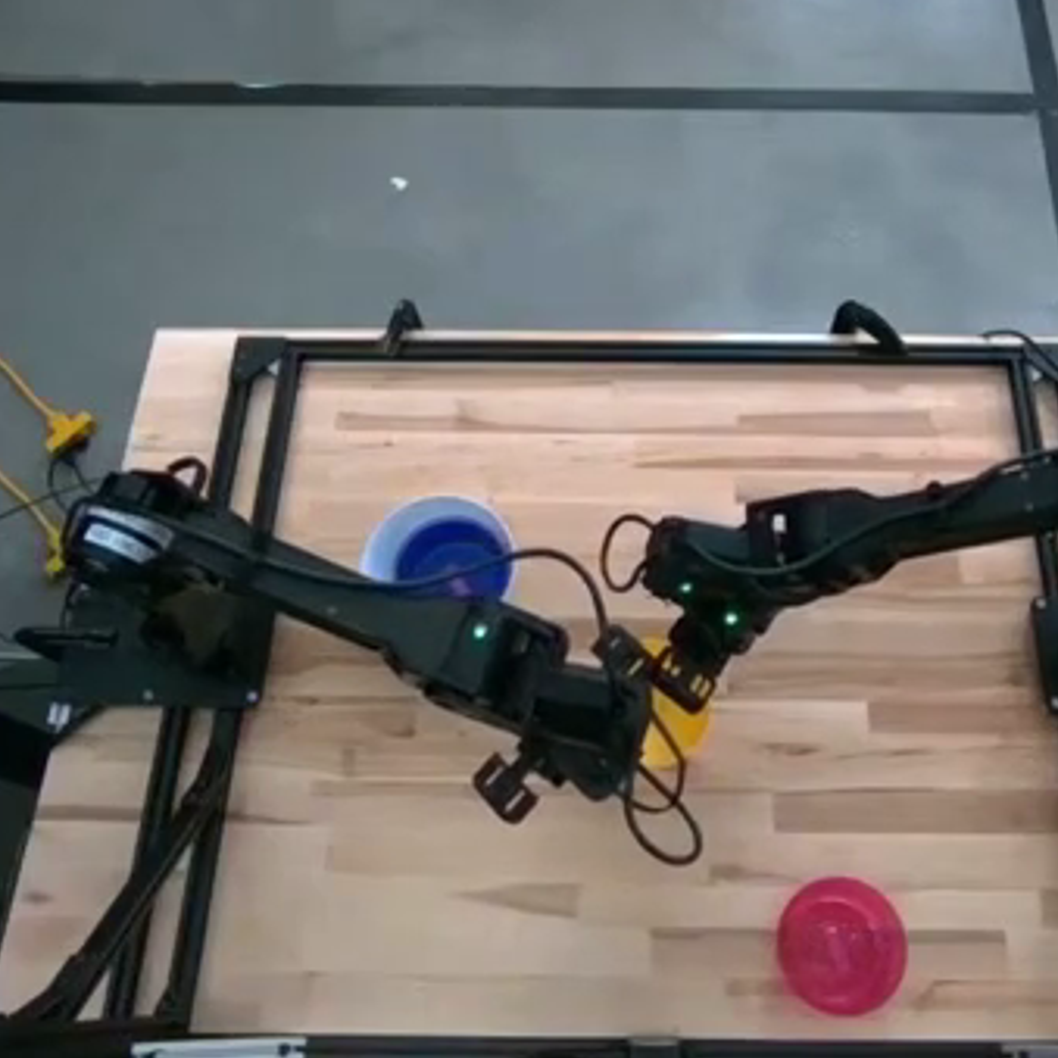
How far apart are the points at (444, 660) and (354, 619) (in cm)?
6.5
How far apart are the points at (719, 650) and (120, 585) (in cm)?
47.8
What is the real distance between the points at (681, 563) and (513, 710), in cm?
17.4
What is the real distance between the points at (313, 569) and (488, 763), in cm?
25.3
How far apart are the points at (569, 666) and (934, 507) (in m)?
0.287
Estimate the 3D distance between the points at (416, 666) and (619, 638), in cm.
21.7
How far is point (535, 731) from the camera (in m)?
0.755
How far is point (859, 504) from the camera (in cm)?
74.4
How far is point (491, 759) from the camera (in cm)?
82.0
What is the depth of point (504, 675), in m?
0.727
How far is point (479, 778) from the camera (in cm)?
81.7
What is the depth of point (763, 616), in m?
0.835
